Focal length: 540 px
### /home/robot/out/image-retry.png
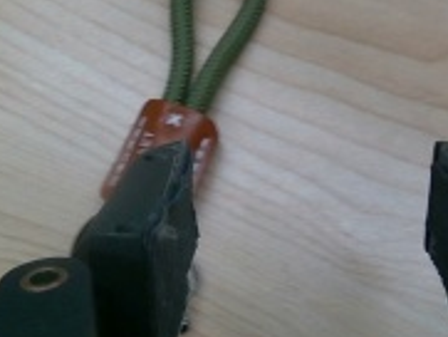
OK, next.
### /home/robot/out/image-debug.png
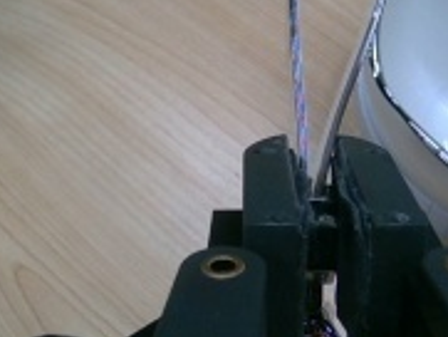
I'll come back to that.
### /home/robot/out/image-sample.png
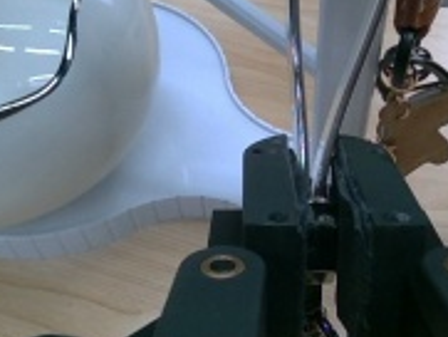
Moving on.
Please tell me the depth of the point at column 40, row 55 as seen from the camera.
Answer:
Maybe 25.1 centimeters.
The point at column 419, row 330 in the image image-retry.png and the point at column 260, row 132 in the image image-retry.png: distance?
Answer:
I get 7.0 centimeters.
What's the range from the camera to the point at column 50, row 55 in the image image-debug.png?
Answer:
Maybe 30.3 centimeters.
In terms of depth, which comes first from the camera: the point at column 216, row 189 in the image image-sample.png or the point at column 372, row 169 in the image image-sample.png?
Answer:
The point at column 372, row 169 in the image image-sample.png is nearer.
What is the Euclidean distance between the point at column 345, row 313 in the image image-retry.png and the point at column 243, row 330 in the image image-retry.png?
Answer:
It comes to 2.7 centimeters.
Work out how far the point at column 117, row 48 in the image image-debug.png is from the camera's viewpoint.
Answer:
Approximately 29.9 centimeters.
